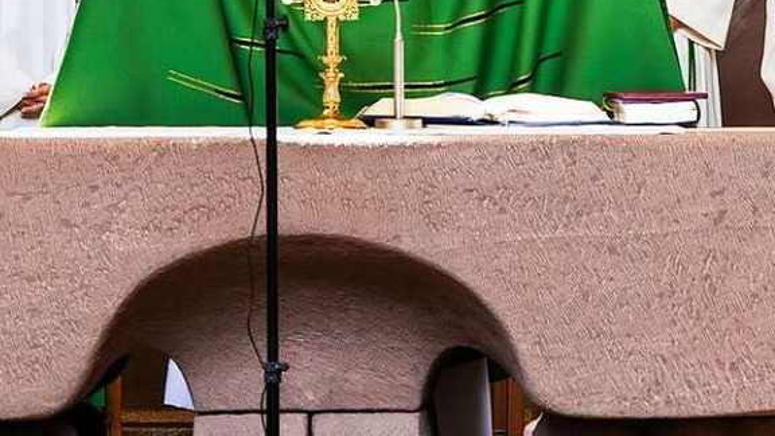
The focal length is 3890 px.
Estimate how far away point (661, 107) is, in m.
8.610
